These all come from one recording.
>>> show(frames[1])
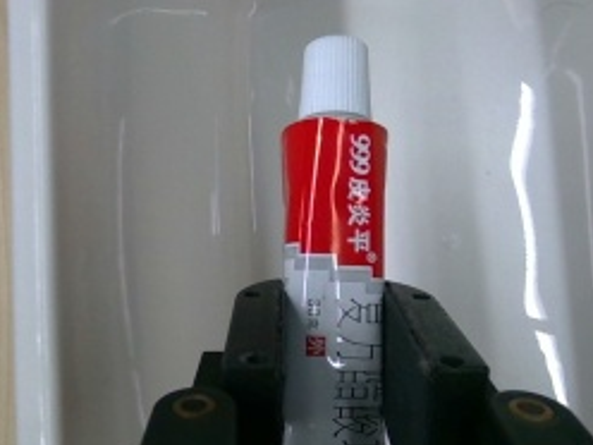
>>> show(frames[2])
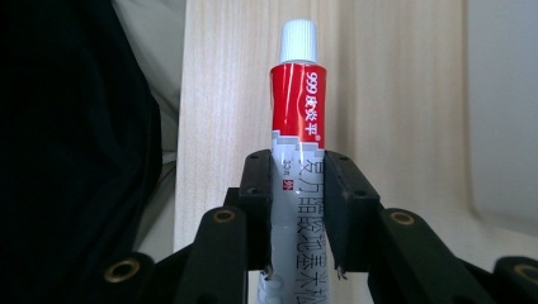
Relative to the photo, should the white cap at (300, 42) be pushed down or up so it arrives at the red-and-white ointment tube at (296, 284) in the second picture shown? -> down
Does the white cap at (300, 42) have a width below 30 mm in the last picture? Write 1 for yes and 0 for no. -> 1
